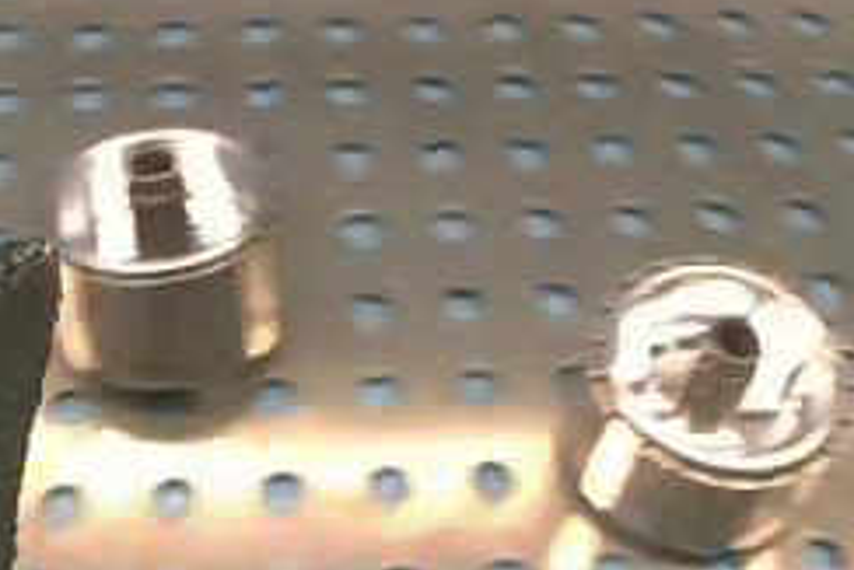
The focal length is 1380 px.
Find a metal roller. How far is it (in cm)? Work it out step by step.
Position in the image: (159, 211)
Endpoints: (164, 130), (173, 389)
Size in the image = sqrt((173 - 164)**2 + (389 - 130)**2) = 259 px
Actual size ~ 4.0 cm
Distance = focal length * actual size / size in the image = 1380 * 4.0 / 259 = 21.3 cm
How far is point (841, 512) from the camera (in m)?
0.207
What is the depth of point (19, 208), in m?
0.236
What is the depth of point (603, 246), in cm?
23.8
